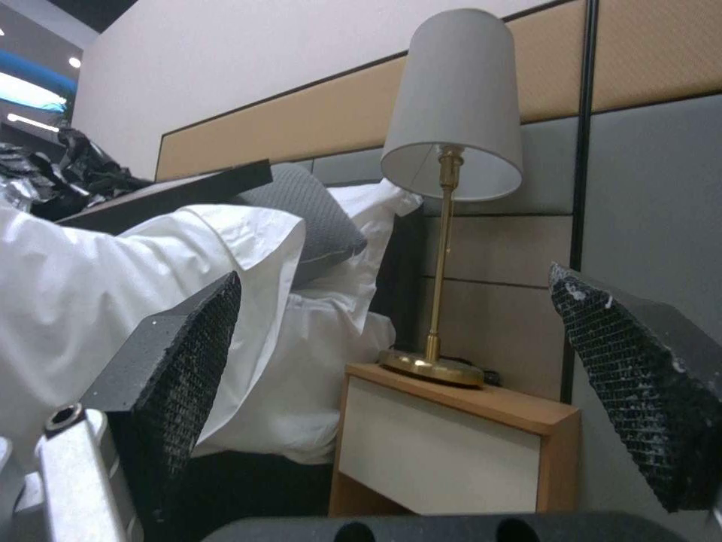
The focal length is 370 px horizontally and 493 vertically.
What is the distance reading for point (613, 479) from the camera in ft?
2.171

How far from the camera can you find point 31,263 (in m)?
0.372

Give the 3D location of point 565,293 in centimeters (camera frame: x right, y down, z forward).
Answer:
(6.2, 0.5, 11.1)

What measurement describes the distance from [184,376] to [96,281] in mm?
406

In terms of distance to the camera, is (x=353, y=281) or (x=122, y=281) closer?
(x=122, y=281)

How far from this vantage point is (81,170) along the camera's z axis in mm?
1144

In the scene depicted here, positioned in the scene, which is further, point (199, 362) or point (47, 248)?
point (47, 248)

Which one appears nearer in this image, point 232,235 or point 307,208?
point 232,235

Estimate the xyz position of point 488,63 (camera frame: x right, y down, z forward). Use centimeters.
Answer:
(25.4, -31.2, 72.8)

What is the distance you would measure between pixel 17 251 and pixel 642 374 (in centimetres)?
50.3

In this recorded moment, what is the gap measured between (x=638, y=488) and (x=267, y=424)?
2.148 ft

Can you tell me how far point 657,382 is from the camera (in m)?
0.080

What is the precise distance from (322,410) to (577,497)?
508 millimetres

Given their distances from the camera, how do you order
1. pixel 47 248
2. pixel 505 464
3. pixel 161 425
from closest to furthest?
1. pixel 161 425
2. pixel 47 248
3. pixel 505 464

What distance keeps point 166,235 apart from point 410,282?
64.5 centimetres

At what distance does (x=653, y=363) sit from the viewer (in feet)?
0.267

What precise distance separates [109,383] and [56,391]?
0.382 meters

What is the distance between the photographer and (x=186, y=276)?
1.574ft

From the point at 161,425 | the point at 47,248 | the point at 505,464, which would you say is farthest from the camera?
the point at 505,464

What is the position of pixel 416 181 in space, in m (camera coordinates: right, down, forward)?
(0.141, -0.173, 0.941)

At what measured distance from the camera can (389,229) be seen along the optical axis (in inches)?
37.26

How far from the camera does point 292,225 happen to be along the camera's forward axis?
56.0cm

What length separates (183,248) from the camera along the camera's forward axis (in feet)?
1.626
